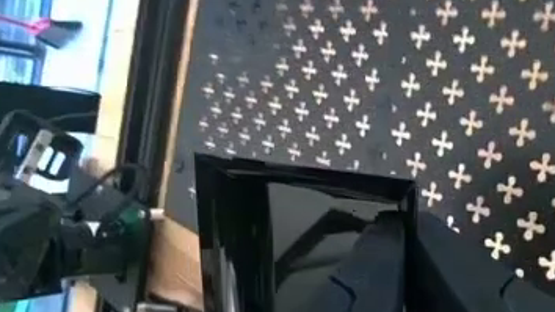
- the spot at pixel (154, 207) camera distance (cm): 58.1
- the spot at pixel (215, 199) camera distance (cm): 12.5
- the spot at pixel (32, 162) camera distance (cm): 40.5
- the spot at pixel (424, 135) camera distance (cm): 15.3
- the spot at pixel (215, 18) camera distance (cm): 24.4
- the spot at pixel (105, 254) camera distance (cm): 57.0
